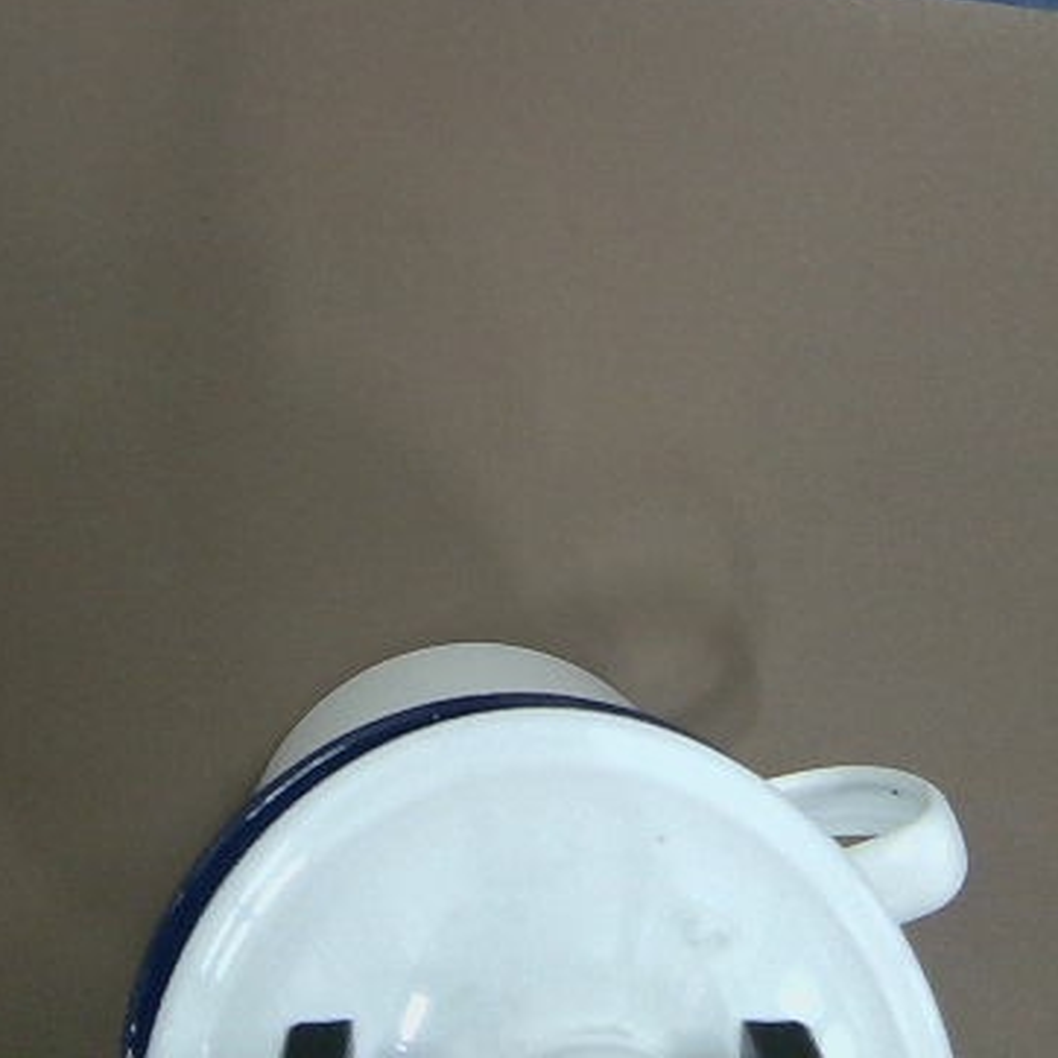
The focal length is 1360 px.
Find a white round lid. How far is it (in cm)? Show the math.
Position in the image: (521, 881)
Opposite edges: (194, 881), (863, 881)
Size in pixels = 863 − 194 = 669 px
Real size ≈ 9.3 cm
Distance from the camera = focal length × real size ÷ size in pixels = 1360 × 9.3 ÷ 669 = 18.9 cm
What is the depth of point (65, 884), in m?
0.287
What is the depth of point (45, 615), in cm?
28.9
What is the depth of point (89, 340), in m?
0.293
